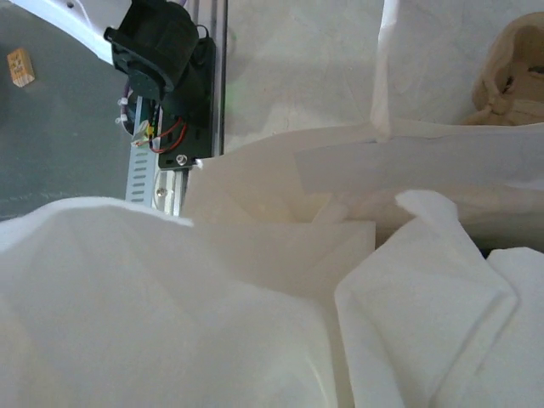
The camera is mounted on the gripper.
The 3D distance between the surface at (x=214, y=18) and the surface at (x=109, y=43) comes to 9 in.
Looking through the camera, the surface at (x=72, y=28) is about 12 in away.
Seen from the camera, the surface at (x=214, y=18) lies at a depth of 19 in.
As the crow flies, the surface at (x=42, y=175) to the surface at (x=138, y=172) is 6 in.
